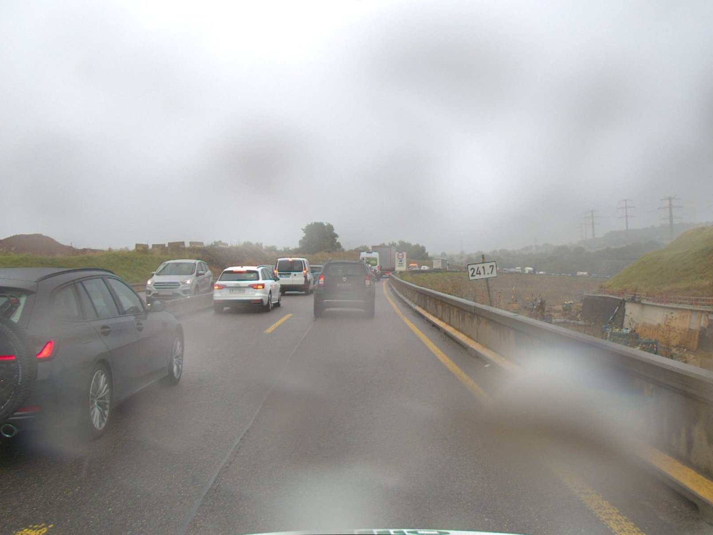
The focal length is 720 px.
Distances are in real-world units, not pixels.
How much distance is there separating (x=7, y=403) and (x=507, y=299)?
1077cm

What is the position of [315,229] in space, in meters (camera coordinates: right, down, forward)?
(-1.17, -1.01, 20.37)

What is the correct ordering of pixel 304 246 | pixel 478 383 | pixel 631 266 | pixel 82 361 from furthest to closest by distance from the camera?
pixel 304 246 → pixel 631 266 → pixel 478 383 → pixel 82 361

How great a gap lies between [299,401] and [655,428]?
3.63 m

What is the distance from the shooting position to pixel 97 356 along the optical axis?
524 centimetres

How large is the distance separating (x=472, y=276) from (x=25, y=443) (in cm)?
1038

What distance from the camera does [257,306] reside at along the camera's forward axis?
22.0 metres

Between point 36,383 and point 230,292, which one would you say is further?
point 230,292

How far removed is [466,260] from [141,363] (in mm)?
8271

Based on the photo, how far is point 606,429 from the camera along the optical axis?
21.2 feet

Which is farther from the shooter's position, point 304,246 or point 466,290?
point 304,246

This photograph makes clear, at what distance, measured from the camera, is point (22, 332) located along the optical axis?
4.83 meters

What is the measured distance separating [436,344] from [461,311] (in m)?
0.79

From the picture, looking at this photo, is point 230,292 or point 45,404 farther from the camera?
point 230,292

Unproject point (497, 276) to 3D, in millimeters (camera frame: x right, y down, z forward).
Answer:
(2787, 162, 14225)

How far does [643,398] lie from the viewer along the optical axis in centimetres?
528

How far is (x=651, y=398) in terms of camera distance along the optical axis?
17.1ft

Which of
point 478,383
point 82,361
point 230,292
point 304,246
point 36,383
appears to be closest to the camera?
point 36,383

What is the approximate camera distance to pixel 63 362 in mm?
5402

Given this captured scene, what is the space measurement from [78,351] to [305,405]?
3221mm

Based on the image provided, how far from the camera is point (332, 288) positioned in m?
20.4

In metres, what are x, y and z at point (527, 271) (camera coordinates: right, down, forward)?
(3.36, 0.08, 14.13)

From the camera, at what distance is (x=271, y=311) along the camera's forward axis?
22.1 m
